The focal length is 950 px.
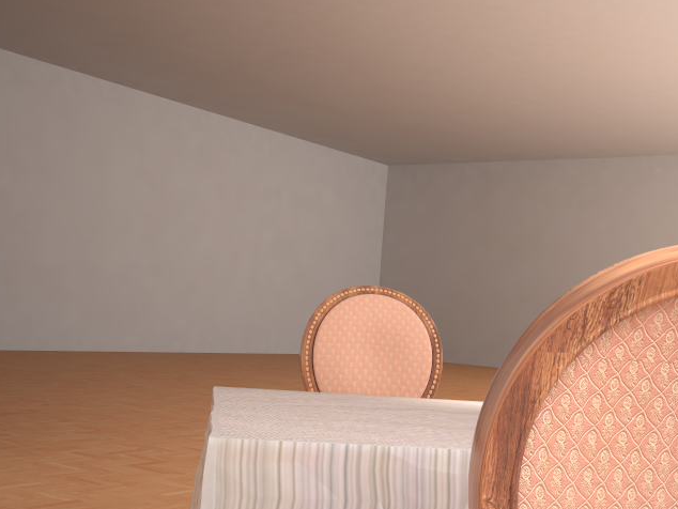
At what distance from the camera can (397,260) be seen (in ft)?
64.7

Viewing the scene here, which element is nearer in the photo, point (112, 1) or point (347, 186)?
point (112, 1)

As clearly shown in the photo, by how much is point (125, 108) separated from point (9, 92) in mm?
1943

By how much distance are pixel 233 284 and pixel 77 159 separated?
3.70 metres

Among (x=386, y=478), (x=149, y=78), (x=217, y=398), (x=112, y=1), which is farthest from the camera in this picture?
(x=149, y=78)

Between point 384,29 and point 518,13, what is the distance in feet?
5.33

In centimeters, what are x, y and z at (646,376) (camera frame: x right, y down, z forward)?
(24, 10, 73)

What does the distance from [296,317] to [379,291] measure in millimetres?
15354

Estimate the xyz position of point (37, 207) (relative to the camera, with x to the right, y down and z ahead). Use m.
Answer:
(-4.16, -0.63, 13.52)

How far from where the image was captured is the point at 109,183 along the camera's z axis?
14482 millimetres

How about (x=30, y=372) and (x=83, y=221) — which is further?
(x=83, y=221)

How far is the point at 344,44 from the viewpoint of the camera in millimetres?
11368

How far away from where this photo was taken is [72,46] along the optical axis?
12.6m

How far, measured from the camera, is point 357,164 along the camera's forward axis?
759 inches

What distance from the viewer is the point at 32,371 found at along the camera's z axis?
32.9 ft

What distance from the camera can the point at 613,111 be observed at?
44.4 ft

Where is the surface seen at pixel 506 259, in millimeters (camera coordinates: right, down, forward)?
(3227, 92, 18153)

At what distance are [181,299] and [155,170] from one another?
212cm

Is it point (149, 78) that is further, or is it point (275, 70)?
point (149, 78)

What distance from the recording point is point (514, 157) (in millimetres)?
17899

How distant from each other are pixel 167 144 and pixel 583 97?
653cm

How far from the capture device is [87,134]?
557 inches

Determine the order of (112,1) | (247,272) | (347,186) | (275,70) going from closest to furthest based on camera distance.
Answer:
1. (112,1)
2. (275,70)
3. (247,272)
4. (347,186)
